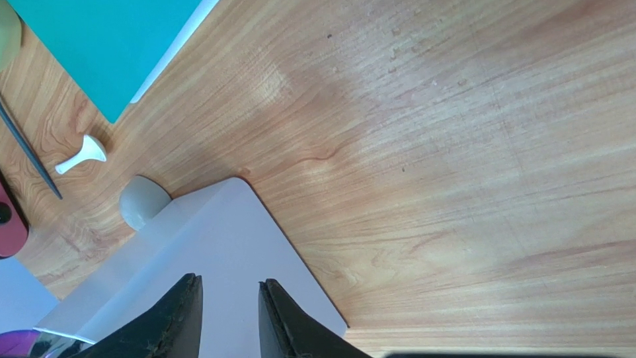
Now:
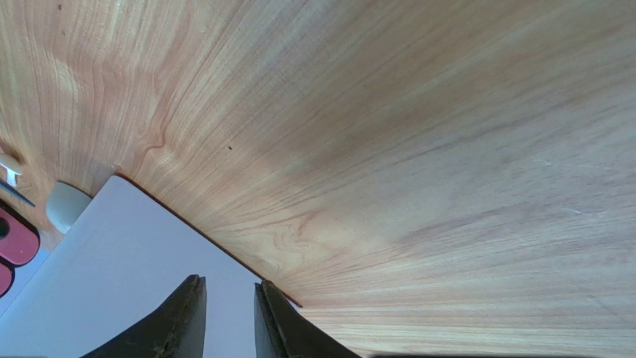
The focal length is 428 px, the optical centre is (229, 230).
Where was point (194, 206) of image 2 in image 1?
[307, 217]
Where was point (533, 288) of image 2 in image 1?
[606, 309]
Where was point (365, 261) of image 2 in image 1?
[462, 280]
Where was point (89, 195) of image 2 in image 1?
[170, 194]
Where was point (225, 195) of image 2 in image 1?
[357, 210]
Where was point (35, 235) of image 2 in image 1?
[26, 230]
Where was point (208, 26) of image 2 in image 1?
[467, 80]
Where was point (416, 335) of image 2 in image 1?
hidden
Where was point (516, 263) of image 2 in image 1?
[605, 286]
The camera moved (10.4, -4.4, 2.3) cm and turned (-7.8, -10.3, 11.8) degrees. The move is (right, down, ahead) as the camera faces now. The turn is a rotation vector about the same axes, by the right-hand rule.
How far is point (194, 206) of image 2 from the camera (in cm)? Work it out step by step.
Match in image 1: (307, 217)
Lens distortion: small
With the camera's turn undone = (307, 217) rotated by (7.8, 10.3, -11.8) degrees = (381, 131)
Disparity in x = 381 − 194 = 187 px
Pixels from centre = 381 − 229 = 152 px
Depth = (focal length × move right − pixels from centre × move ahead) / disparity = (428 × 10.4 − 152 × 2.3) / 187 = (4451.2 − 349.6) / 187 = 4101.6 / 187 = 21.9 cm
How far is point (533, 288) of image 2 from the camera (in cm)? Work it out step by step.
Match in image 1: (606, 309)
Lens distortion: small
With the camera's turn undone = (606, 309) rotated by (7.8, 10.3, -11.8) degrees = (772, 157)
Disparity in x = 772 − 533 = 239 px
Pixels from centre = 772 − 229 = 543 px
Depth = (focal length × move right − pixels from centre × move ahead) / disparity = (428 × 10.4 − 543 × 2.3) / 239 = (4451.2 − 1248.9) / 239 = 3202.3 / 239 = 13.4 cm
